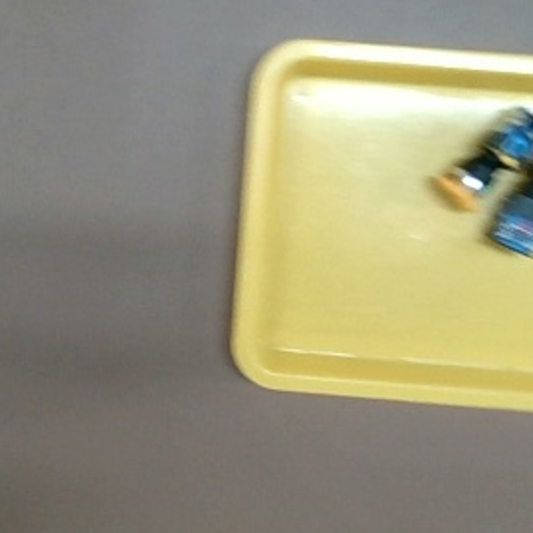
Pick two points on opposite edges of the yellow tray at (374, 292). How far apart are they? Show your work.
True size ≈ 26.5 cm
Edge pixels: (462, 405), (489, 54)
Size in the image = √((489 − 462)² + (405 − 54)²) = 352 px
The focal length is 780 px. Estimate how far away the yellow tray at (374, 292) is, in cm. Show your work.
Depth = focal length × true size ÷ size in the image = 780 × 26.5 ÷ 352 = 58.7 cm
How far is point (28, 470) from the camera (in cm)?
66.6
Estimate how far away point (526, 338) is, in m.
0.619
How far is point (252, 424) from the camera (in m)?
0.646
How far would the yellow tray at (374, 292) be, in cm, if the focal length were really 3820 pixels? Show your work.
Depth = focal length × true size ÷ size in the image = 3820 × 26.5 ÷ 352 = 287.6 cm
